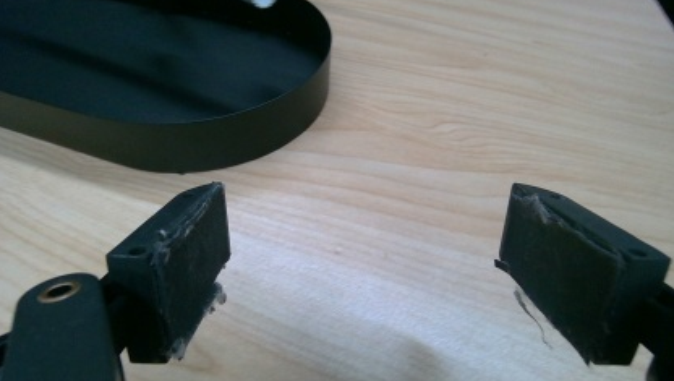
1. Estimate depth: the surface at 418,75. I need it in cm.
23 centimetres.
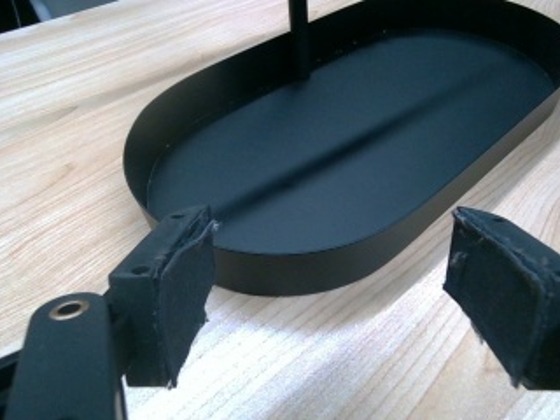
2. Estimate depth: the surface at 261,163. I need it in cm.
21 centimetres.
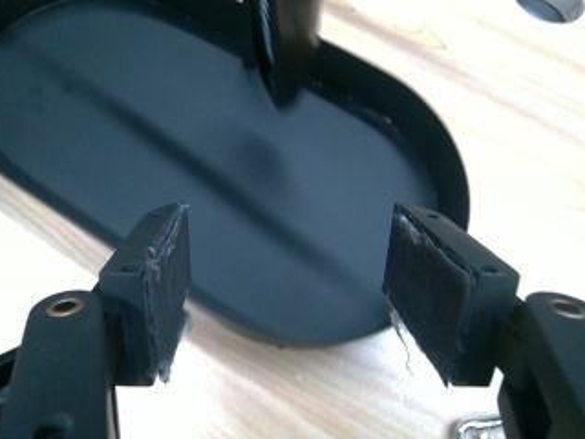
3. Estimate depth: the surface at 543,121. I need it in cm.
26 centimetres.
